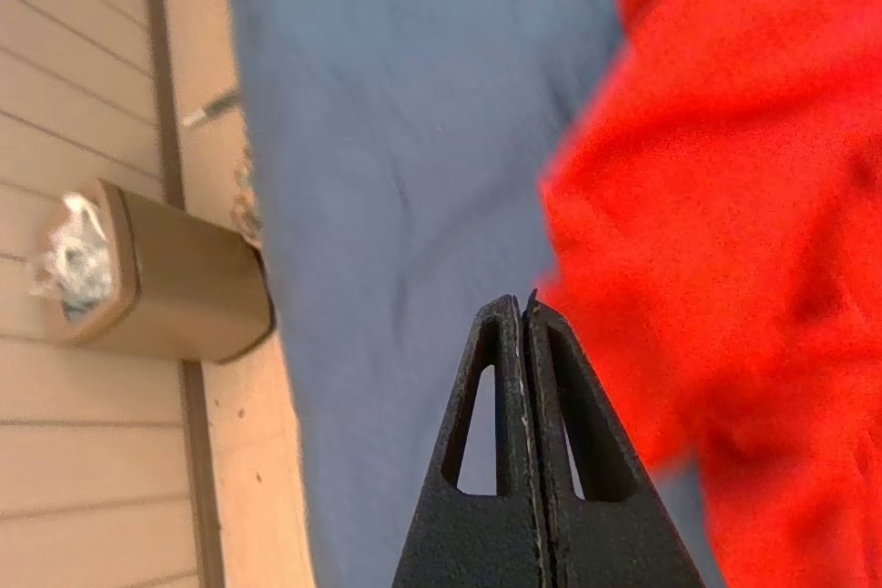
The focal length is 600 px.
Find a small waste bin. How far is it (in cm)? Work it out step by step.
Pixel: (186, 310)
Edges: (144, 354), (188, 214)
Apparent size = √((188 − 144)² + (354 − 214)²) = 147 px
Real size ≈ 25.6 cm
Distance from the camera = focal length × real size / apparent size = 600 × 25.6 / 147 = 104.5 cm
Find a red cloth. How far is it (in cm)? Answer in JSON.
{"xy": [796, 187], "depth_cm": 17.4}
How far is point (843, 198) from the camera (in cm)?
17.3
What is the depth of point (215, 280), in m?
1.02
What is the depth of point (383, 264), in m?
0.25
